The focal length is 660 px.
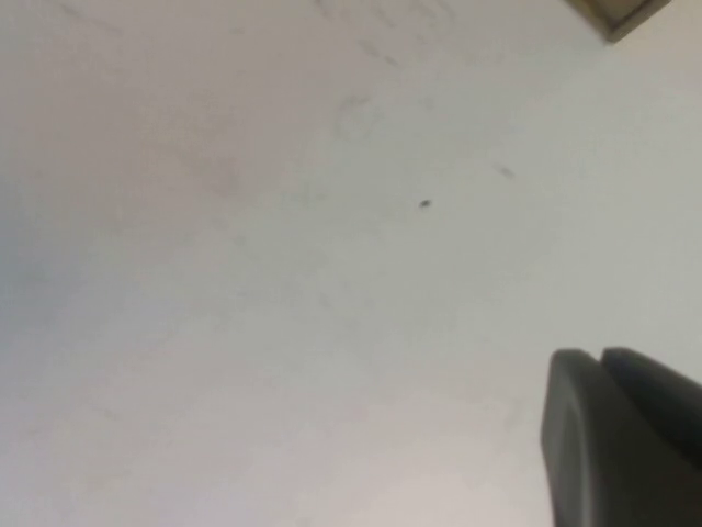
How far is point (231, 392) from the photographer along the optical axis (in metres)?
0.275

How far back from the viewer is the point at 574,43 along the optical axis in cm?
35.4

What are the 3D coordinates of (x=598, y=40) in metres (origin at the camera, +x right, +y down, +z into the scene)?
(0.137, -0.124, 0.358)

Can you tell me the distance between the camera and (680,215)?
35.4 cm

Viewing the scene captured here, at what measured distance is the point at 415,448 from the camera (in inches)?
11.55

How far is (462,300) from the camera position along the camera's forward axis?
31.2 cm

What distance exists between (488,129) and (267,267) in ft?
0.438

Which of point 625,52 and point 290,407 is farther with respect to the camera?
point 625,52

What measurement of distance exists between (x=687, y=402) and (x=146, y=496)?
0.218 m

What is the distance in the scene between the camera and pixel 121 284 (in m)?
0.271

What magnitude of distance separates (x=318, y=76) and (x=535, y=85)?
115 millimetres

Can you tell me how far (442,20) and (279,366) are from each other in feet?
0.629

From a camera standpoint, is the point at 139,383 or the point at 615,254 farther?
the point at 615,254

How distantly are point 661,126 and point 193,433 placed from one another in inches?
11.32

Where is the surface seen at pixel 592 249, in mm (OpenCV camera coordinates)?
(126, -11, 336)

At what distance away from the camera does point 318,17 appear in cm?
31.9

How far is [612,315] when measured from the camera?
33.3cm

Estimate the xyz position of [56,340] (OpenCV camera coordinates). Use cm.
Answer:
(-11.1, 2.7, 26.0)

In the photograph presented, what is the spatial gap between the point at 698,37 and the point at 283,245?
0.886 ft

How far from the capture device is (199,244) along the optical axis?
28.3cm

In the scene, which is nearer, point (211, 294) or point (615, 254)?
point (211, 294)
